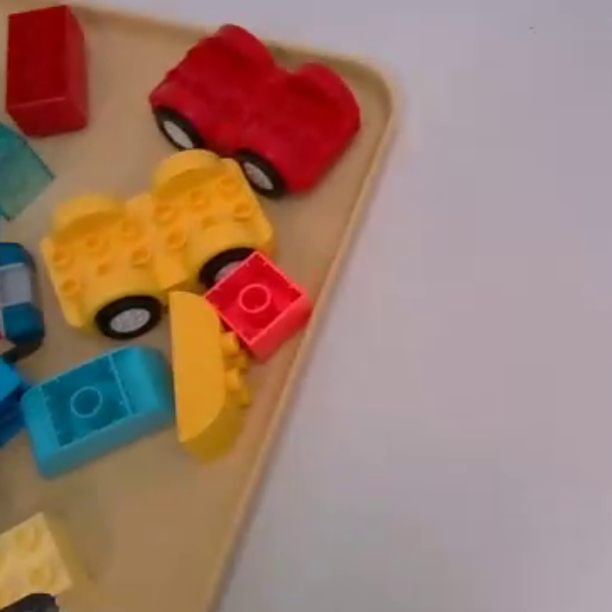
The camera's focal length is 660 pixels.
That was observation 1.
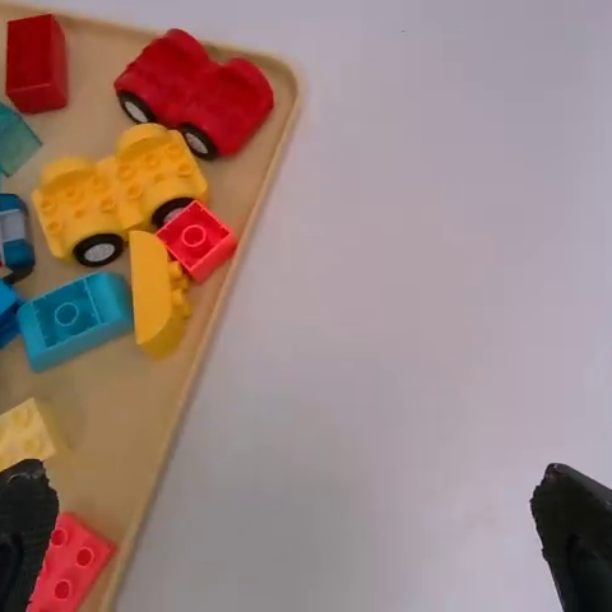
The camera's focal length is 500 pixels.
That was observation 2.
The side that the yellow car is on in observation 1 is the left.
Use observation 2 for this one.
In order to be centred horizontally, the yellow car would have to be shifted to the right.
